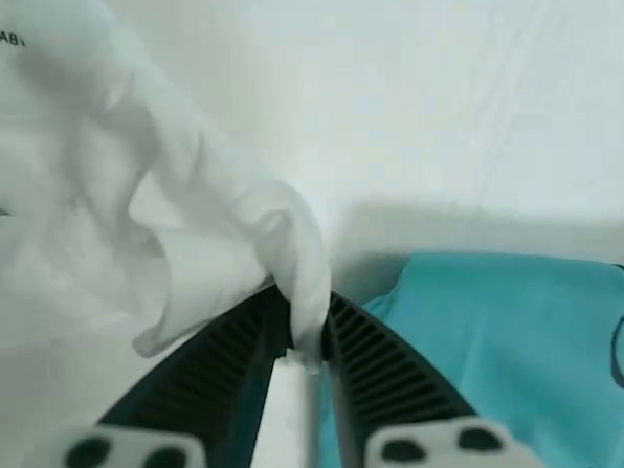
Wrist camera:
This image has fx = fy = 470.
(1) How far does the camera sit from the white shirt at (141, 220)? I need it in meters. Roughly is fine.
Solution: roughly 0.14 meters
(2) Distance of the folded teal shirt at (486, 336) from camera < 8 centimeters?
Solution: no
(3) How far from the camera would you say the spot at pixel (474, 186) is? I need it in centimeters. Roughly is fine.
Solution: roughly 16 centimeters
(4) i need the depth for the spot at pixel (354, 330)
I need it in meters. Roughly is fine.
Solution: roughly 0.11 meters
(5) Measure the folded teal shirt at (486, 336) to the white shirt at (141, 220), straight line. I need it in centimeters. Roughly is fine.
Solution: roughly 11 centimeters
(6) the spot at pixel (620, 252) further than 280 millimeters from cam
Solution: no
